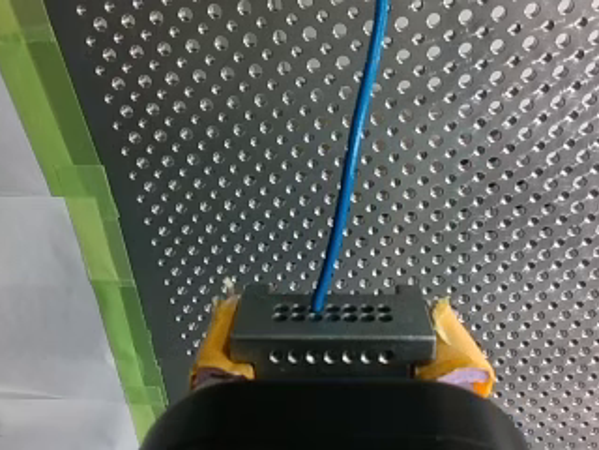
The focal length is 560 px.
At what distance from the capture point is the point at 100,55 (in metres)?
0.401

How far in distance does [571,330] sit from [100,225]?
0.401 meters

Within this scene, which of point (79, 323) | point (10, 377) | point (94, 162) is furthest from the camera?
point (10, 377)

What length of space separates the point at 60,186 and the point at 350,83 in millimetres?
245

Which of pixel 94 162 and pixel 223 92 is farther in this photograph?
pixel 94 162

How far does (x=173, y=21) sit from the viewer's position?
1.255ft

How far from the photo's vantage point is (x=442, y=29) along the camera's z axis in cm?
36.1

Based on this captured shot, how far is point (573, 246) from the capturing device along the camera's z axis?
42.4 centimetres

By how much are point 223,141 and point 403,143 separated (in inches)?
5.18

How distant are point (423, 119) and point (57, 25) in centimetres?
25.7

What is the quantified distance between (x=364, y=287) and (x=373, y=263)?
0.027m

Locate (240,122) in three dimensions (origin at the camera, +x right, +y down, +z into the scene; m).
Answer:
(-0.042, -0.073, 0.411)

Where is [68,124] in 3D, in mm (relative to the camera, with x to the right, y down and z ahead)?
(-171, -74, 430)

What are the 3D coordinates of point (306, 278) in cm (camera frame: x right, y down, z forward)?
(0.6, 4.5, 47.2)

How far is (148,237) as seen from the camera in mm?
471

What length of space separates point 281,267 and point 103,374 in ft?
0.757

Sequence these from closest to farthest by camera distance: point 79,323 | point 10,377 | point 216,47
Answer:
1. point 216,47
2. point 79,323
3. point 10,377

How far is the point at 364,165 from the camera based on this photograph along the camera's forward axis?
0.414m

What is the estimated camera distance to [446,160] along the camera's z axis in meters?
0.403

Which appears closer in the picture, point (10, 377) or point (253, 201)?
point (253, 201)

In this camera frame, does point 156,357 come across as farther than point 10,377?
No

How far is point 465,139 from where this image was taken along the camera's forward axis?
0.397m

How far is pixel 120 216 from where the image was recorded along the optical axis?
0.465 metres
